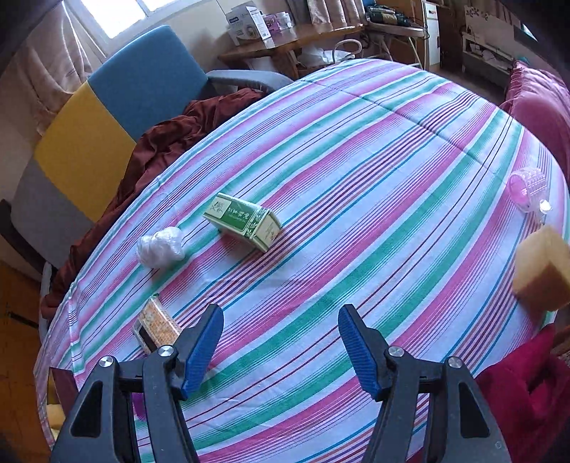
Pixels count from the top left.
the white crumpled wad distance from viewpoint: 20.8cm
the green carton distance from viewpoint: 18.9cm
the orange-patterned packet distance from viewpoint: 18.5cm
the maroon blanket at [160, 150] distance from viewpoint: 44.5cm
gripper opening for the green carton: 3.4cm
